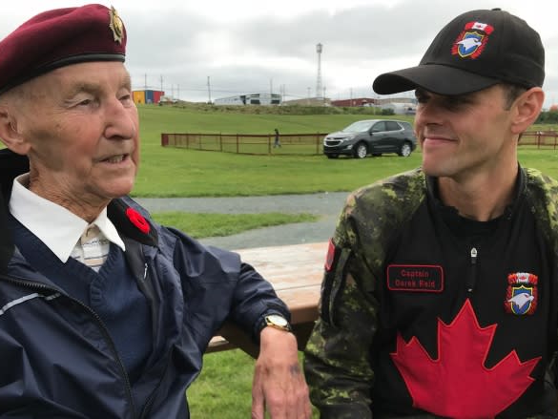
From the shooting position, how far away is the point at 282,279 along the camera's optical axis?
2604 millimetres

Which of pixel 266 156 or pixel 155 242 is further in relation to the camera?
pixel 266 156

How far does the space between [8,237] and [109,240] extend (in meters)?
0.33

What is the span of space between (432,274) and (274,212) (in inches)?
251

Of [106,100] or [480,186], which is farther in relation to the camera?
[480,186]

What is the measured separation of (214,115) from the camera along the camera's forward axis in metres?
58.2

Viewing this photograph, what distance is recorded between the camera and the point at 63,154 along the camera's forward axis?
1522 millimetres

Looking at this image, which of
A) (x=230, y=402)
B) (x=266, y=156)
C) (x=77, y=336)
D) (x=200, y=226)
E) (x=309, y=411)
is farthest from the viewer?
(x=266, y=156)

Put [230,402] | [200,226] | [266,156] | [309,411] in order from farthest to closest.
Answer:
[266,156]
[200,226]
[230,402]
[309,411]

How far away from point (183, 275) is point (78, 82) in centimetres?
73

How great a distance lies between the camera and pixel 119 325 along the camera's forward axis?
1601mm

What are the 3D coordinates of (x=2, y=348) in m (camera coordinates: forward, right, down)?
(1.32, -0.67, 0.34)

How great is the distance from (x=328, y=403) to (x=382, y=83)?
3.54 feet

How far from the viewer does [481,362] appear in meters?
1.83

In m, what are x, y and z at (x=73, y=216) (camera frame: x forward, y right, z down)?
(1.58, -0.59, 0.02)

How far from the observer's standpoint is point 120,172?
5.19ft

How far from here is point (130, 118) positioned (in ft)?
5.17

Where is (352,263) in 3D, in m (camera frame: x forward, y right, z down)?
(1.87, 0.24, 0.18)

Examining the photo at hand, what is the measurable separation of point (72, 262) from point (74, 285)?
2.5 inches

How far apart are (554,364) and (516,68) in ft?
3.46

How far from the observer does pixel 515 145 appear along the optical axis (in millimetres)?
1927

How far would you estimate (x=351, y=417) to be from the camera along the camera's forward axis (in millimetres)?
1839

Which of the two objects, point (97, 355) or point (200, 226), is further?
point (200, 226)
